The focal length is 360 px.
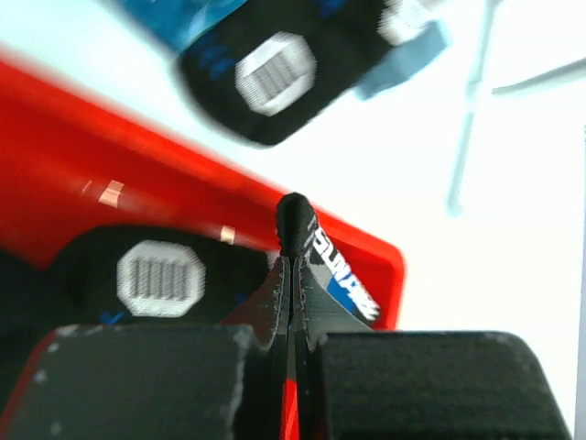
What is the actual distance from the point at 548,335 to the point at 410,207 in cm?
45.8

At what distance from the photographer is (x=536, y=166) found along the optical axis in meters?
0.640

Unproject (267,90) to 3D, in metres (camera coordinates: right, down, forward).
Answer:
(-0.020, -0.093, 0.244)

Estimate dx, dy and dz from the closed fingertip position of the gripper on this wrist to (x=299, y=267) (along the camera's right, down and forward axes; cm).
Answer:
(0.3, -0.2, -2.3)

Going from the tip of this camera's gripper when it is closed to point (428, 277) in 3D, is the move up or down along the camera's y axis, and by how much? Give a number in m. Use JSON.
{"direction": "down", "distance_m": 0.046}

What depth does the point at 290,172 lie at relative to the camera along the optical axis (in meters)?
0.308

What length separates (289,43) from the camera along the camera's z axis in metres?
0.229

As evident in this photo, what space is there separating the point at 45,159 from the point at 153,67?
96mm

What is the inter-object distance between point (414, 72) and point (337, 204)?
19.9 centimetres

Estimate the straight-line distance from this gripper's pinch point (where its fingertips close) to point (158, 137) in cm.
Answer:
8.9

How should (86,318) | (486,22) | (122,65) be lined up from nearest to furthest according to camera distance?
(86,318) < (122,65) < (486,22)

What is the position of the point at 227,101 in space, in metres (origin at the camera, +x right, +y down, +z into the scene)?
(-0.048, -0.085, 0.245)

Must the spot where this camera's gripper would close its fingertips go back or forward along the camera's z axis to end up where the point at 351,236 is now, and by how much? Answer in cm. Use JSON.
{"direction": "forward", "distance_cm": 9.1}

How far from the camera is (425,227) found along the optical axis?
16.56 inches

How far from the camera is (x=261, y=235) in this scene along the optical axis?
0.261m

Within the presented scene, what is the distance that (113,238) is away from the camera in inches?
7.77

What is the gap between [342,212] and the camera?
1.121 feet

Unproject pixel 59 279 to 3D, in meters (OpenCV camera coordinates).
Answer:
(-0.126, 0.029, 0.184)

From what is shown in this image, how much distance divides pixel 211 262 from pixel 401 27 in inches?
7.25

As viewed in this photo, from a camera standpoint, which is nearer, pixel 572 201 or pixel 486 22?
pixel 486 22

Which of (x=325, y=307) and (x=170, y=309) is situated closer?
(x=325, y=307)

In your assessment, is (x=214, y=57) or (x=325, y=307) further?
(x=214, y=57)

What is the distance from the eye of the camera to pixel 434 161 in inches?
17.36

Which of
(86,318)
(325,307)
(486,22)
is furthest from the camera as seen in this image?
(486,22)

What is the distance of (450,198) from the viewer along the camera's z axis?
0.453m

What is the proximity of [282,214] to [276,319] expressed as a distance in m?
0.060

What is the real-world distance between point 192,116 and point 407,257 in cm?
27.1
